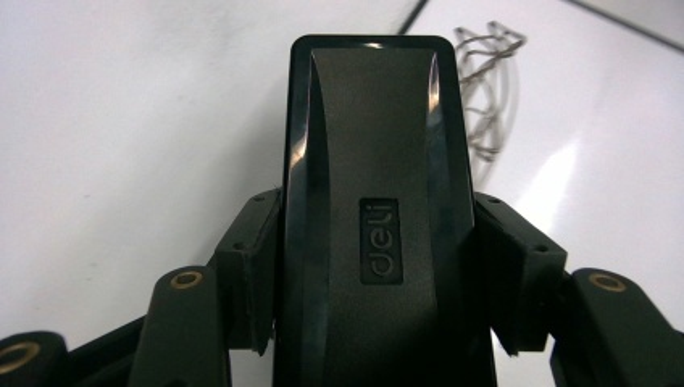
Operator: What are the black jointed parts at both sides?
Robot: Gripper fingers
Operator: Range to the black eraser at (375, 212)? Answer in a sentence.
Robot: I'd say 7.7 cm.
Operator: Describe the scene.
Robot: A black, roughly rectangular object marked "deli" is held between two black gripper fingers above a shiny white surface. Behind it is a blurry, bent thin metal wire item. Dark lines cross the surface near the top.
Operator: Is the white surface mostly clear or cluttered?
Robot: Mostly clear
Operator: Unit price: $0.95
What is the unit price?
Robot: $0.95
